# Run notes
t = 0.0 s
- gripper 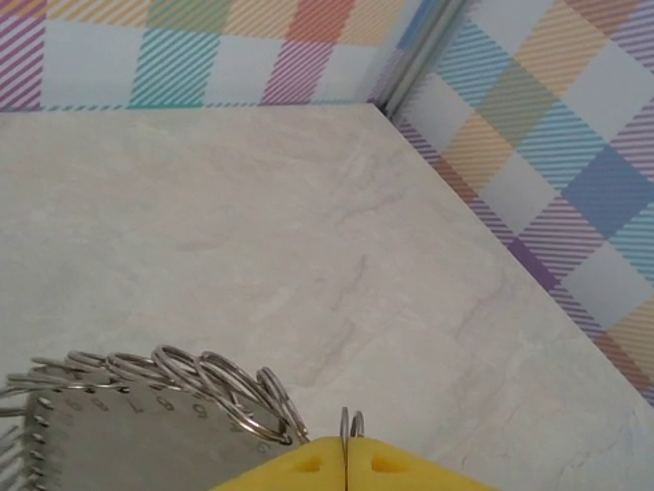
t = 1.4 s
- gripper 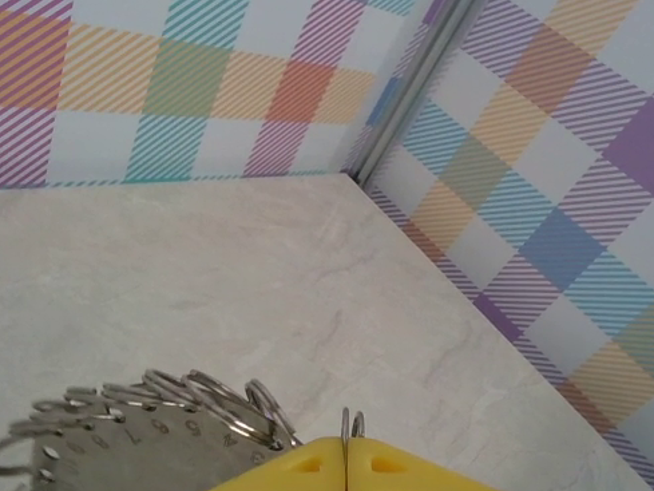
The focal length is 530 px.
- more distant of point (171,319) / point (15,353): Point (171,319).
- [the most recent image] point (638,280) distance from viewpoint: 666 mm.
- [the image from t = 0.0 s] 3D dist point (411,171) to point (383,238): 169 mm.
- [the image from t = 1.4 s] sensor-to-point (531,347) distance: 774 mm.
